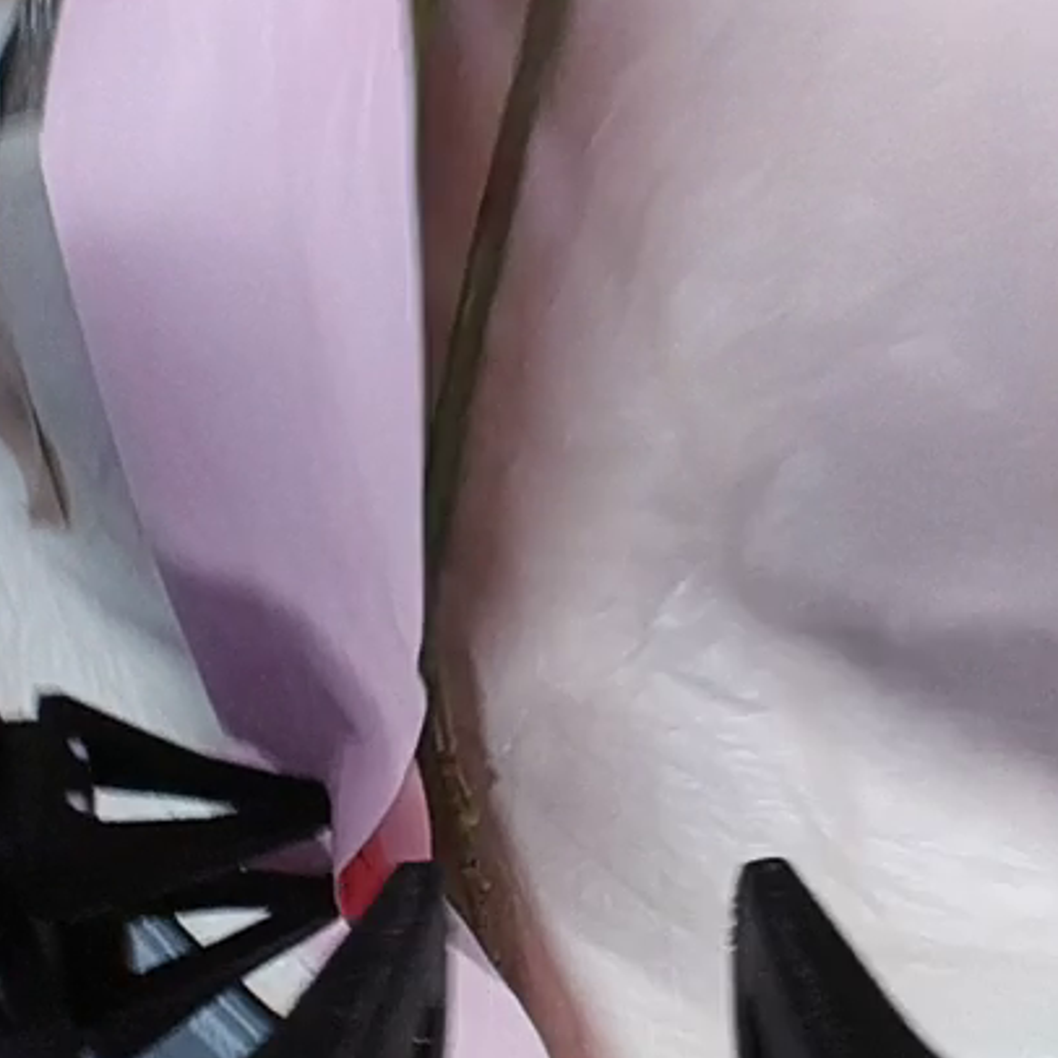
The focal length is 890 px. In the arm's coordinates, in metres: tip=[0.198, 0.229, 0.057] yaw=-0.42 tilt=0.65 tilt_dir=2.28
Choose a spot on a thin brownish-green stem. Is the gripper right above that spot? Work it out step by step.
Thin brownish-green stem: at (459, 386)
Spot straight below the gripper: (770, 731)
Gap right in the picture ≈ -0.062 m
Gap up in the picture ≈ 0.050 m
Picture right, in the arm's axes = (cos(yaw), sin(yaw)) = (cos(-0.42), sin(-0.42)) = (0.913, -0.408)
Picture up, in the arm's axes = (-sin(yaw), cos(yaw)) = (0.408, 0.913)
Move = gap right × picture right + gap up × picture up = -0.062 × (0.913, -0.408) + 0.050 × (0.408, 0.913) = (-0.036, 0.071) m
Goal = tip + move = (0.198, 0.229) + (-0.036, 0.071) = (0.162, 0.300) m
Length of the move = √((-0.036)² + 0.071²) = 0.080 m
Lined up (within 0.02 m)? 0.080 ≥ 0.02, so no
